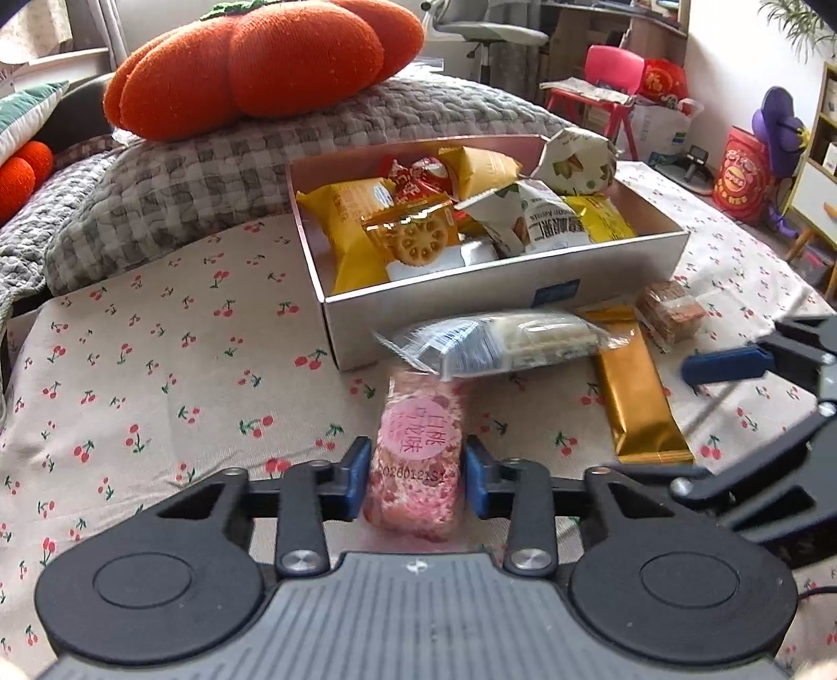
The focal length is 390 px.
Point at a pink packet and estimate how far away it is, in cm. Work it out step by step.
Location: (414, 473)
Opposite edges: (375, 448), (459, 462)
Span in the image = √((459 − 375)² + (462 − 448)²) = 85 px
Physical span ≈ 3.0 cm
Distance = focal length × physical span ÷ span in the image = 390 × 3.0 ÷ 85 = 13.8 cm
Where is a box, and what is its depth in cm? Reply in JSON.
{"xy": [585, 274], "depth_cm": 20.3}
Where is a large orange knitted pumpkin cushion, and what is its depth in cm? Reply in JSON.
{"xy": [257, 57], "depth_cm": 22.4}
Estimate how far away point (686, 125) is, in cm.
114.4
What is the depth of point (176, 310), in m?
0.235
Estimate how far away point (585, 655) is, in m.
0.037
